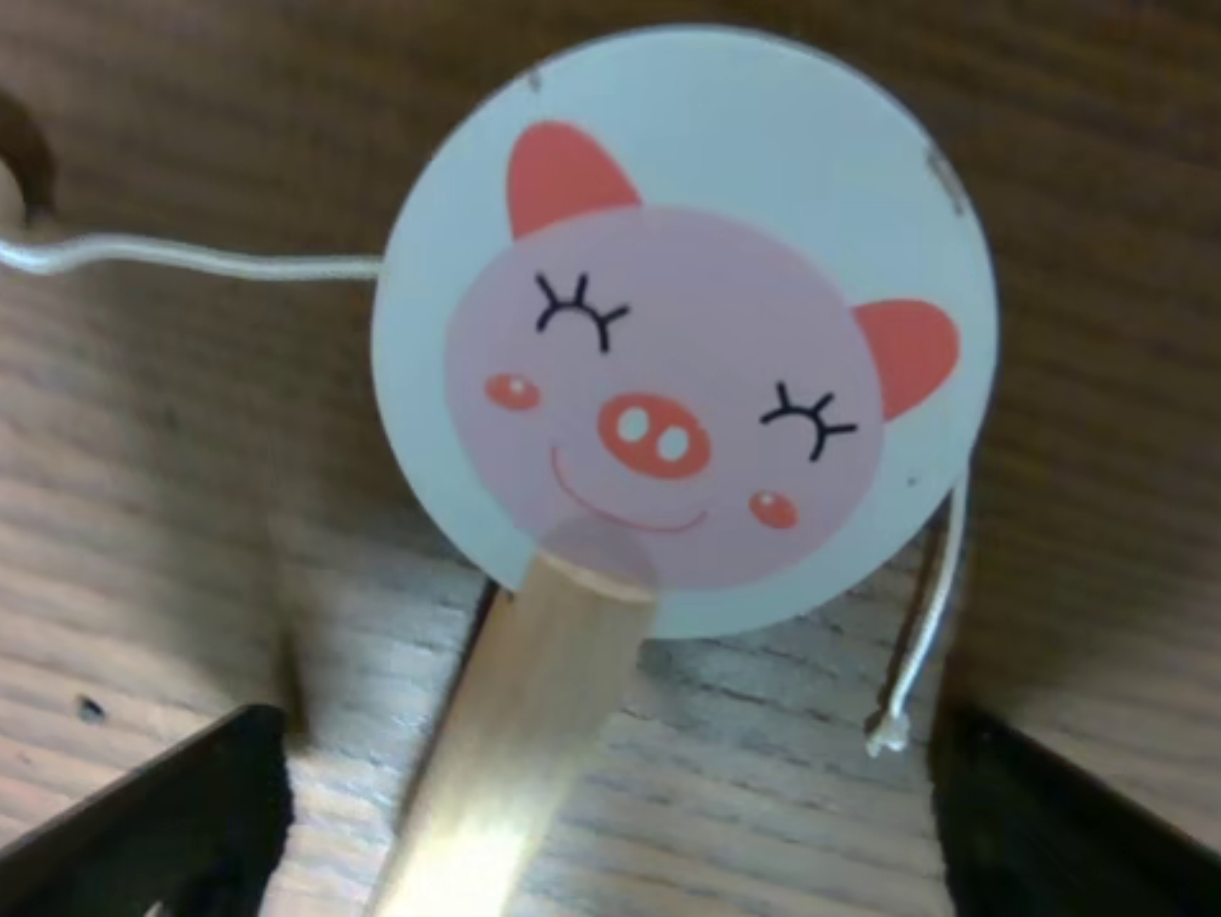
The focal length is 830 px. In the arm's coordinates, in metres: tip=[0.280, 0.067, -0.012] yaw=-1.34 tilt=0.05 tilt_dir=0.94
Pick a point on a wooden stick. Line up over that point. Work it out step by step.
Wooden stick: pixel (524, 742)
Spot straight below the gripper: (594, 738)
Gap right in the picture ≈ -0.006 m
Gap up in the picture ≈ 0.013 m
Picture right, in the arm's axes = (cos(yaw), sin(yaw)) = (cos(-1.34), sin(-1.34)) = (0.229, -0.973)
Picture up, in the arm's axes = (-sin(yaw), cos(yaw)) = (0.973, 0.229)
Move = gap right * picture right + gap up * picture up = -0.006 * (0.229, -0.973) + 0.013 * (0.973, 0.229) = (0.011, 0.009) m
Target = tip + move = (0.280, 0.067) + (0.011, 0.009) = (0.291, 0.076) m
Distance to move = sqrt(0.011^2 + 0.009^2) = 0.014 m
Lined up before moving (within 0.02 m)? 0.014 < 0.02, so yes
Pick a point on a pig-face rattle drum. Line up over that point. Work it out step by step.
Pig-face rattle drum: pixel (685, 333)
Spot straight below the gripper: (594, 738)
Gap right in the picture ≈ 0.007 m
Gap up in the picture ≈ 0.053 m
Picture right, in the arm's axes = (cos(yaw), sin(yaw)) = (cos(-1.34), sin(-1.34)) = (0.229, -0.973)
Picture up, in the arm's axes = (-sin(yaw), cos(yaw)) = (0.973, 0.229)
Move = gap right * picture right + gap up * picture up = 0.007 * (0.229, -0.973) + 0.053 * (0.973, 0.229) = (0.053, 0.005) m
Target = tip + move = (0.280, 0.067) + (0.053, 0.005) = (0.333, 0.072) m
Distance to move = sqrt(0.053^2 + 0.005^2) = 0.053 m
Lined up before moving (within 0.02 m)? 0.053 >= 0.02, so no
